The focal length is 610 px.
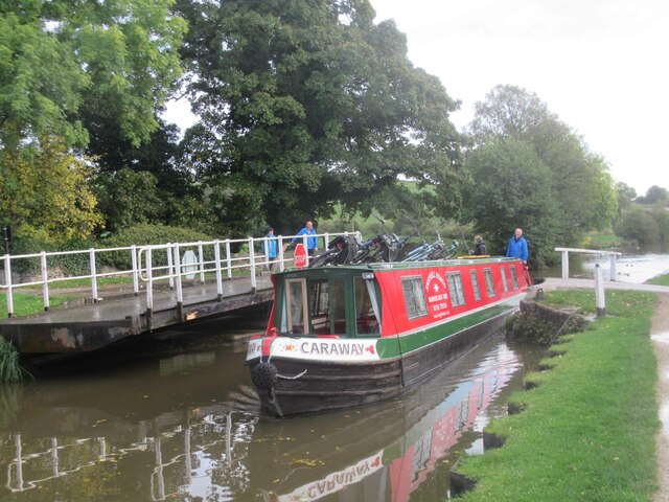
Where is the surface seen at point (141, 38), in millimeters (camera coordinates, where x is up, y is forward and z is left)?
(4815, 13859, 4365)

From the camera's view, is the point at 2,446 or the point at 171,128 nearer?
the point at 2,446

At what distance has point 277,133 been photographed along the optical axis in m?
22.4

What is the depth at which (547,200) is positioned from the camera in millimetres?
37219

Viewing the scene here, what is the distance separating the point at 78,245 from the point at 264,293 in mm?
7895

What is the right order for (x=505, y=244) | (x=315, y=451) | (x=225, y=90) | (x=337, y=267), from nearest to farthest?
(x=315, y=451) < (x=337, y=267) < (x=225, y=90) < (x=505, y=244)

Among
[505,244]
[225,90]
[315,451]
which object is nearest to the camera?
[315,451]

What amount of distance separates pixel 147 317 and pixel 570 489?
26.1 ft

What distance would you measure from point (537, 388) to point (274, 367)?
3.35 m

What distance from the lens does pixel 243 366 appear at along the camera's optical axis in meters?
12.2

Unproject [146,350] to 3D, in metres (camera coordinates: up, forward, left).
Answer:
(-2.25, 13.77, 4.22)

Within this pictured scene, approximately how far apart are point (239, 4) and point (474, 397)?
60.1 ft

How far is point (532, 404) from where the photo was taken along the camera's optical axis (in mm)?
6664

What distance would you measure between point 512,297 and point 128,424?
10.7 metres

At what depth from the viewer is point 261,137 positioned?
21906mm

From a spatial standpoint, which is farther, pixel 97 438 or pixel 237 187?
pixel 237 187

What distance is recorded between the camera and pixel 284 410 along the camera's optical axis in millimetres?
8398

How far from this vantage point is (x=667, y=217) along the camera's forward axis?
2660 inches

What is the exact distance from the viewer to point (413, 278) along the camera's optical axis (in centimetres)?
1048

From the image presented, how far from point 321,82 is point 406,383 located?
1482cm

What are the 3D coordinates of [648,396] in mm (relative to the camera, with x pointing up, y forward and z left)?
(-1471, 6176, -3168)

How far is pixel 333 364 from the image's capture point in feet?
27.7
